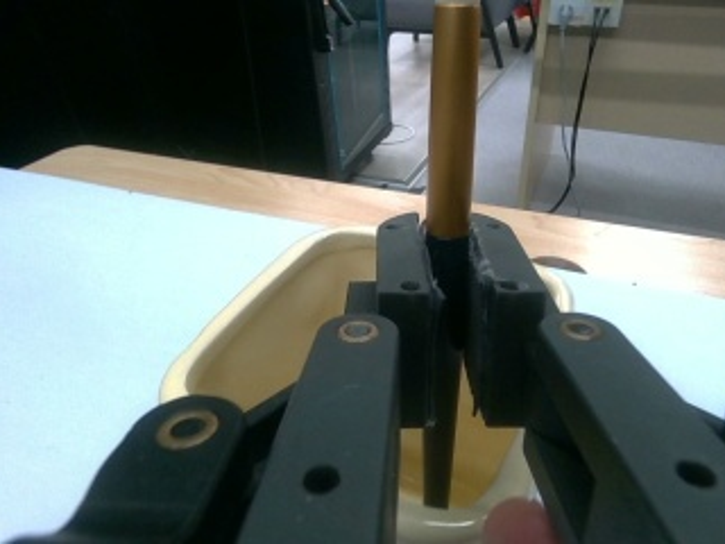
The depth at the spot at (60, 100) is 4.2 feet.
The depth at the spot at (660, 368) is 0.8 feet.
The depth at the spot at (524, 168) is 5.0 feet.
